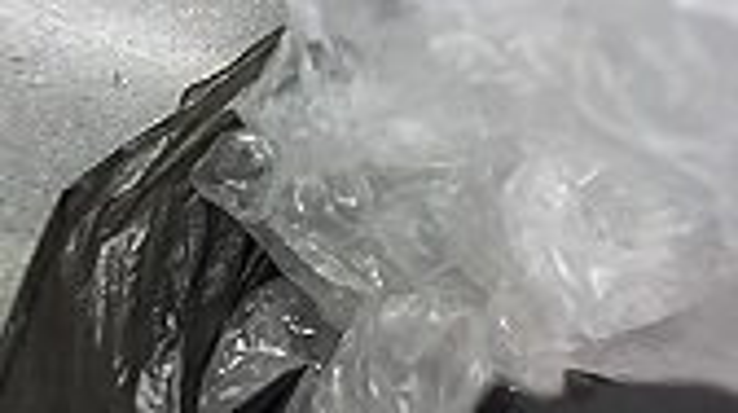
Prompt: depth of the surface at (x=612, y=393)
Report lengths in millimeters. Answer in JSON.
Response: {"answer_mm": 60}

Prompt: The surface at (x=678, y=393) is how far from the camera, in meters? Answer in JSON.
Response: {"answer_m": 0.057}

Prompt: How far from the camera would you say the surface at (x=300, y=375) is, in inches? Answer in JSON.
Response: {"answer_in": 4.4}

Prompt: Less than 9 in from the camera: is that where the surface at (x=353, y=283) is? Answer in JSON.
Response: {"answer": true}

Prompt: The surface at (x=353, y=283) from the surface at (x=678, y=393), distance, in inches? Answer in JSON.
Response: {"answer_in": 4.1}

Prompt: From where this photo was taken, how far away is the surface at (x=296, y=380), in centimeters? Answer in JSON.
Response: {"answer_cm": 10.7}

